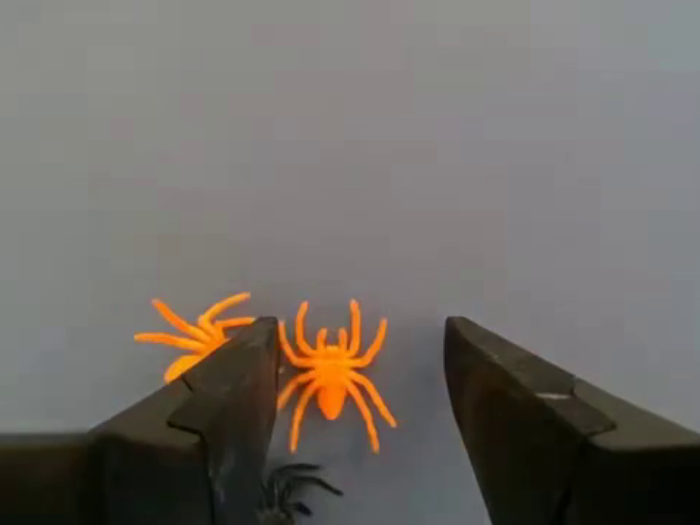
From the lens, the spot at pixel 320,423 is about 112 millimetres away.
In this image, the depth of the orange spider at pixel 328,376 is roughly 112 millimetres.
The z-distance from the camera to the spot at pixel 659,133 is 138 millimetres.
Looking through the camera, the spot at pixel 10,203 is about 110 millimetres away.
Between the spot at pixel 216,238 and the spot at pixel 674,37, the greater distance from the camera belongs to the spot at pixel 674,37.
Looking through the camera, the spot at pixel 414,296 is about 120 millimetres away.
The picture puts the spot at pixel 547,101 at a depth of 134 millimetres.
